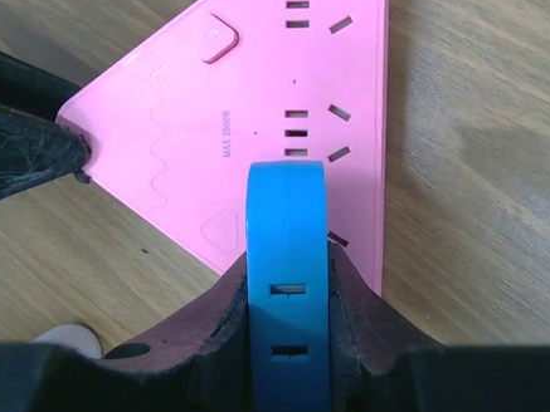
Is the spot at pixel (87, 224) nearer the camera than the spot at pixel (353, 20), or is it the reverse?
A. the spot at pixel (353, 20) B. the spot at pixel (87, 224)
A
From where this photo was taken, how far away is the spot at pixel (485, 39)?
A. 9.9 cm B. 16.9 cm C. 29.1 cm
B
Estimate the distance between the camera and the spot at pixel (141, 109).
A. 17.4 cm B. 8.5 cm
A
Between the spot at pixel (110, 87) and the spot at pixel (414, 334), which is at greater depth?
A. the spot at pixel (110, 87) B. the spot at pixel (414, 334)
A
